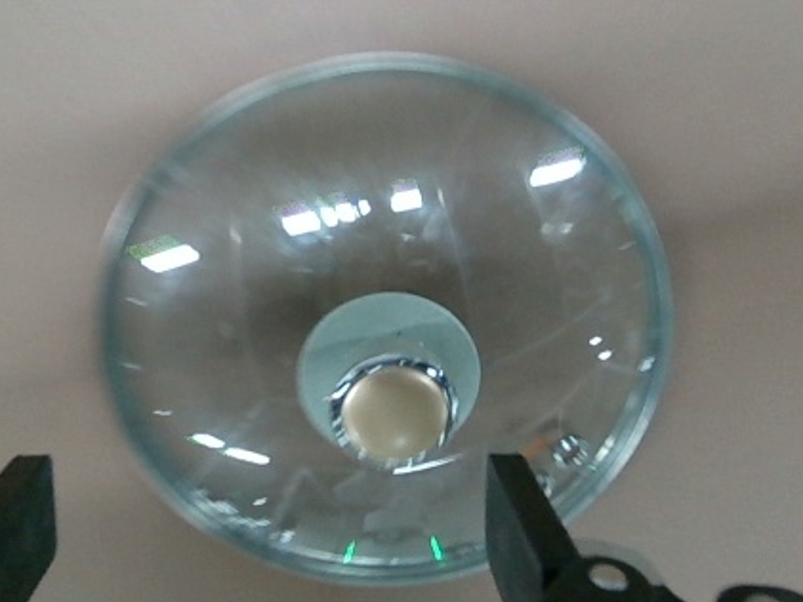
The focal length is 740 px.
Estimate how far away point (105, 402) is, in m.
0.33
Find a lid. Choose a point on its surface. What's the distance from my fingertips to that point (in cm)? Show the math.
Where the fingertips would meet: at (272, 472), depth ~ 16.4 cm
Lid: at (275, 300), depth ~ 31.2 cm
Forward = object depth - fingertip depth = 31.2 - 16.4 = 14.8 cm
Right of the fingertips ~ -0.8 cm
Down from the fingertips ~ -1.7 cm
Straight-line distance = sqrt(forward**2 + right**2 + down**2) = sqrt(14.8**2 + (-0.8)**2 + (-1.7)**2) = 14.9 cm
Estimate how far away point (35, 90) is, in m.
0.29
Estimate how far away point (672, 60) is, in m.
0.29
